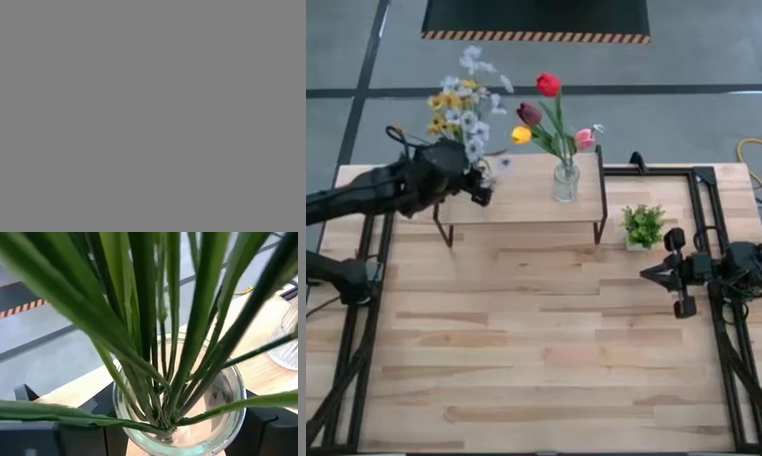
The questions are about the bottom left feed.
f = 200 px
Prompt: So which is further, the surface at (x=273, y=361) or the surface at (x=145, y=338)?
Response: The surface at (x=273, y=361).

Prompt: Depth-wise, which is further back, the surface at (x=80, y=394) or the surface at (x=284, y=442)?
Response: The surface at (x=80, y=394).

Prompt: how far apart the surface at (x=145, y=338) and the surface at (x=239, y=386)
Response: 4.6 centimetres.

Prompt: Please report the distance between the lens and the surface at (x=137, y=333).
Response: 7.4 centimetres.

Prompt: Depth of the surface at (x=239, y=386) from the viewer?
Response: 8.5 centimetres.

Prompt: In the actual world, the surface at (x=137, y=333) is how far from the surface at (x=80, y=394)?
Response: 26.3 centimetres.

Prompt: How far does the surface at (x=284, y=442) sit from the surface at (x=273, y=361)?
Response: 28.7 centimetres.

